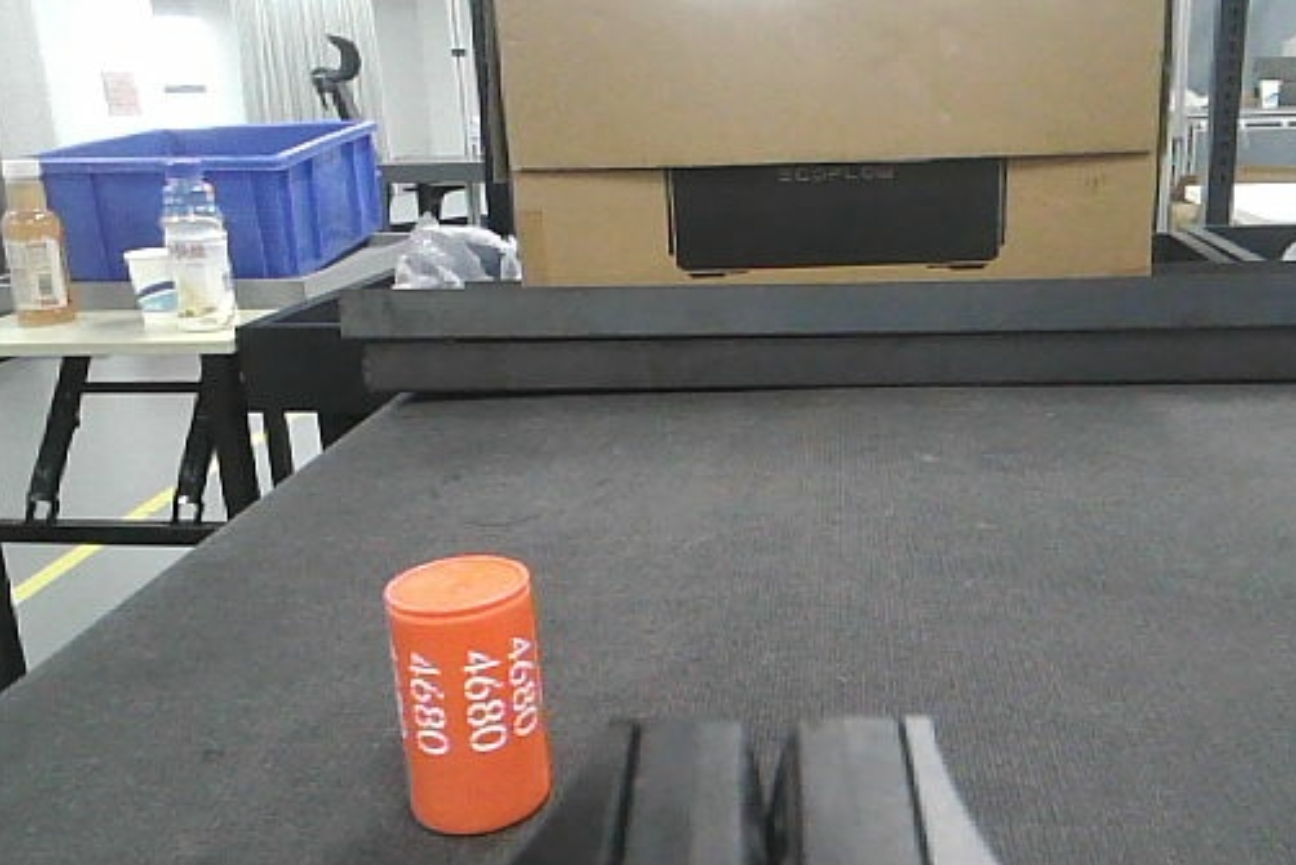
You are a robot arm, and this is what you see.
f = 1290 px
Give an estimate of the overall length of the orange cylinder.
[a] 8.8cm
[b] 4.7cm
[a] 8.8cm

Looking at the orange cylinder, how wide is it?
[a] 2.5cm
[b] 0.9cm
[c] 4.2cm
[d] 1.5cm
[c] 4.2cm

Find the distance between the orange cylinder and the camera.
[a] 12.5cm
[b] 38.6cm
[c] 22.0cm
[b] 38.6cm

